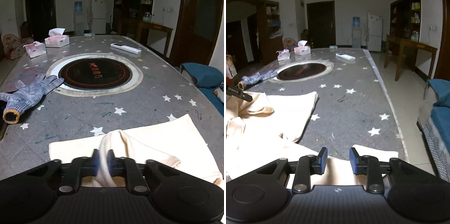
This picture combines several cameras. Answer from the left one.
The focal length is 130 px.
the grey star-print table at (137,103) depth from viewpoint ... 1.0 feet.
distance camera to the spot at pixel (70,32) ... 12.5 feet.
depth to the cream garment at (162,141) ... 0.7 feet.
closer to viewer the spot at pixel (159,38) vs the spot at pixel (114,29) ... The spot at pixel (159,38).
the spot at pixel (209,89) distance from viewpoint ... 3.5 feet.
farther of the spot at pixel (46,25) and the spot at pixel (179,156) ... The spot at pixel (46,25).
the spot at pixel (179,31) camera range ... 5.6 feet.
